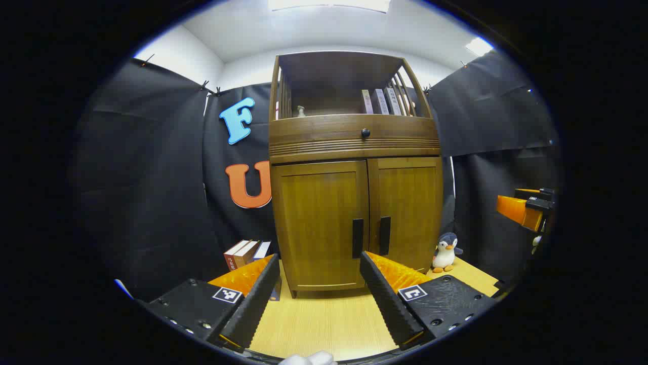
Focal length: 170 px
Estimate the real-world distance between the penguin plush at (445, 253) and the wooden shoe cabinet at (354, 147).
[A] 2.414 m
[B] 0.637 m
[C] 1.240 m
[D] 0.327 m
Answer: B
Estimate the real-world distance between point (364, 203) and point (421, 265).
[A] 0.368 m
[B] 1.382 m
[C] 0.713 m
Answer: A
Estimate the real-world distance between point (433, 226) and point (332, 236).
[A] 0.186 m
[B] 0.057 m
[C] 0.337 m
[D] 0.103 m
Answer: C
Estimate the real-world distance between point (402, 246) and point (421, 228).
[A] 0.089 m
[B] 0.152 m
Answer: A
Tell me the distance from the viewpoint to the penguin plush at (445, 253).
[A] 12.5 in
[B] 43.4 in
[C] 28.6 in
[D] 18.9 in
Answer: D
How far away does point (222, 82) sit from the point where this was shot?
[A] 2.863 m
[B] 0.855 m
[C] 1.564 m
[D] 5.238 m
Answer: B
